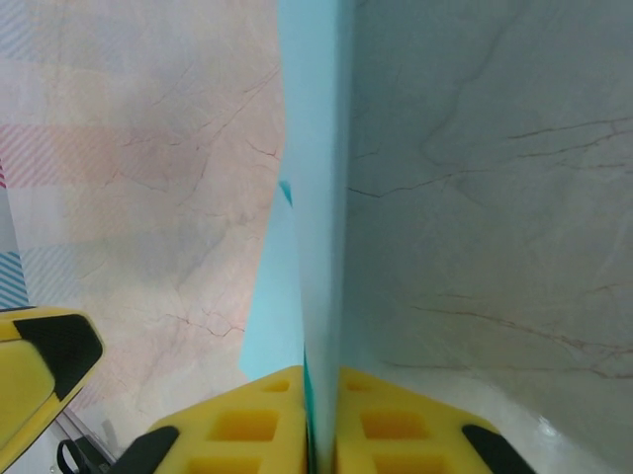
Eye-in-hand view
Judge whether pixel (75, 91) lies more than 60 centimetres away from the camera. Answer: no
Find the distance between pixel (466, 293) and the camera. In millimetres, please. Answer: ~96 millimetres
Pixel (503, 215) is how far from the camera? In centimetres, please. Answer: ~8.7 centimetres
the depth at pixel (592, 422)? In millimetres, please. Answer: ~81 millimetres
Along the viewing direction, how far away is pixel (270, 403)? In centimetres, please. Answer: ~7.0 centimetres
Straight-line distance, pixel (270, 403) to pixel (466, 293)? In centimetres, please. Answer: ~5.5 centimetres
